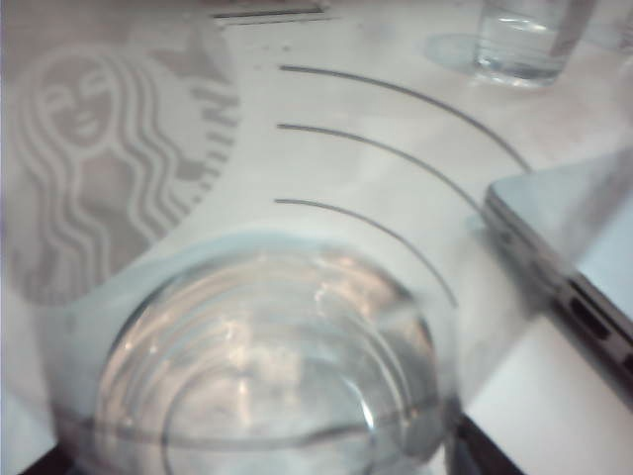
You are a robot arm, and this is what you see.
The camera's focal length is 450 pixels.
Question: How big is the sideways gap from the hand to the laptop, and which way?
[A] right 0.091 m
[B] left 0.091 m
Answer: A

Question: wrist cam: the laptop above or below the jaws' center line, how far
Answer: Up 0.008 m

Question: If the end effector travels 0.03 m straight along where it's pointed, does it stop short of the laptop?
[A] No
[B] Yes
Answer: B

